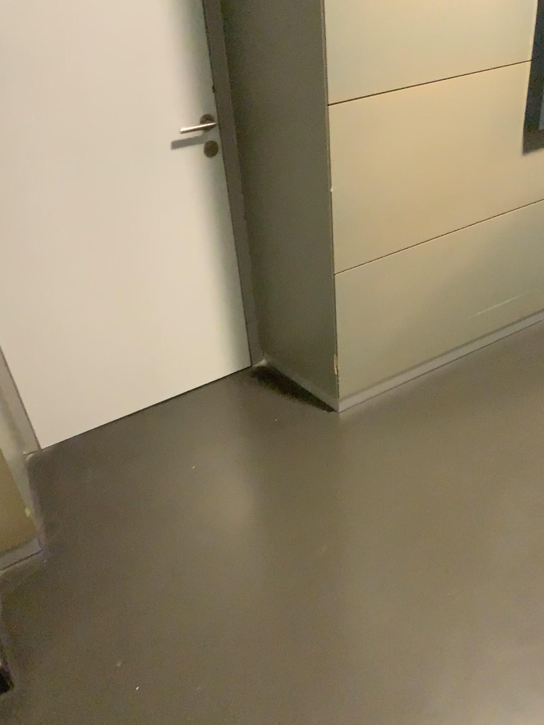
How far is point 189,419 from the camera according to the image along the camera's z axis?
233 cm

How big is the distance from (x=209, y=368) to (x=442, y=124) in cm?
125

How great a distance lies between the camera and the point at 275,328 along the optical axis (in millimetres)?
2371

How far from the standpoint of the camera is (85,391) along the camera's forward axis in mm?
2234

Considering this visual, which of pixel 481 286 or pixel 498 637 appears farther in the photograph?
pixel 481 286

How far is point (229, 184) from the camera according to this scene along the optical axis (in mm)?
2176

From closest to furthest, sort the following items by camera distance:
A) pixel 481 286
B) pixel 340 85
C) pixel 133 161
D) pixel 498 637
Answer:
pixel 498 637, pixel 340 85, pixel 133 161, pixel 481 286

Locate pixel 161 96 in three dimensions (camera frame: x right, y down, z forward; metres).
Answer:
(-0.35, -0.82, 1.91)

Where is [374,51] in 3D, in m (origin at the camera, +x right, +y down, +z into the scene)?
(0.29, -0.84, 1.68)

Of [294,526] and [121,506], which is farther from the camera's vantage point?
[121,506]

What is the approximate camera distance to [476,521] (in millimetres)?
1786

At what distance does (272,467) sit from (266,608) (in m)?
0.55

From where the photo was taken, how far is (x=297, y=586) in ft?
5.43

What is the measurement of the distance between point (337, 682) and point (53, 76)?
69.8 inches

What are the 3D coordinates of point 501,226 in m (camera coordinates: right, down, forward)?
(0.87, -0.48, 2.27)

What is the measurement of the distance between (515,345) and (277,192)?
1.23 m

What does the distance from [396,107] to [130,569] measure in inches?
61.7

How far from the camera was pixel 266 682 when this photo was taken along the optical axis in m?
1.43

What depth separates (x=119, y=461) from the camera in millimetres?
2154

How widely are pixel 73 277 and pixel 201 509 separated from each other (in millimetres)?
876

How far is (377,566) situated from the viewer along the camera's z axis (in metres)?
1.68

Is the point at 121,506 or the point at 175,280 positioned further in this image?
the point at 175,280

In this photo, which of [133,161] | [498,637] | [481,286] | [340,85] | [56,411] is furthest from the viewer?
[481,286]
